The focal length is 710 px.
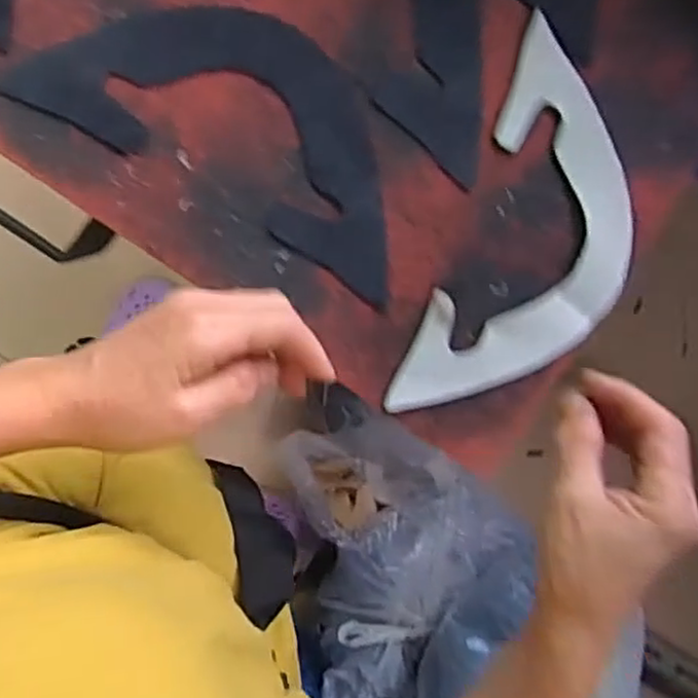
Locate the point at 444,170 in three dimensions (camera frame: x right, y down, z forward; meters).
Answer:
(0.061, -0.116, 0.457)

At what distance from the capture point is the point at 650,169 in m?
0.495

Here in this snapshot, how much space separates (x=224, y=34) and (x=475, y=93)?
16.5 cm

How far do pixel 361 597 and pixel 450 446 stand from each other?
2.353 feet

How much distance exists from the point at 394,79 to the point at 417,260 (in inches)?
4.58

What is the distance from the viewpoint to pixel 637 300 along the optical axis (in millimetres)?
1411

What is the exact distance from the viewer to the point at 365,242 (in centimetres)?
45.3

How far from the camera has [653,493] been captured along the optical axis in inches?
14.23

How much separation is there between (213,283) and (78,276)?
0.781 m

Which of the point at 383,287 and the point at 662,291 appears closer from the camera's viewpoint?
the point at 383,287

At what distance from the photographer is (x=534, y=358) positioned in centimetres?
48.0

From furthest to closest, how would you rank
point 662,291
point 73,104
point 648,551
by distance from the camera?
1. point 662,291
2. point 73,104
3. point 648,551

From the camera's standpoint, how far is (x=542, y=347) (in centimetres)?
48.5

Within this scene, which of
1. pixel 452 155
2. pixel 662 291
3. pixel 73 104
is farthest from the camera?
pixel 662 291

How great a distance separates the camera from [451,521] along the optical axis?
1.134 metres

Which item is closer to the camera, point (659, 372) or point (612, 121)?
point (612, 121)

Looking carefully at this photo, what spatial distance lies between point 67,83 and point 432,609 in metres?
0.948

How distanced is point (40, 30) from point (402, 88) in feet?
0.739

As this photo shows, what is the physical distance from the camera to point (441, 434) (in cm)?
48.9

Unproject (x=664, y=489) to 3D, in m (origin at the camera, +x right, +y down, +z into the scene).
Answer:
(0.147, 0.065, 0.359)

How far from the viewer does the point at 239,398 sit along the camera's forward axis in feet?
1.084

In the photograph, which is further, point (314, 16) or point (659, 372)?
point (659, 372)

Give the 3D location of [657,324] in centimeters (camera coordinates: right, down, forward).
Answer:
(58.7, -5.3, 143.1)
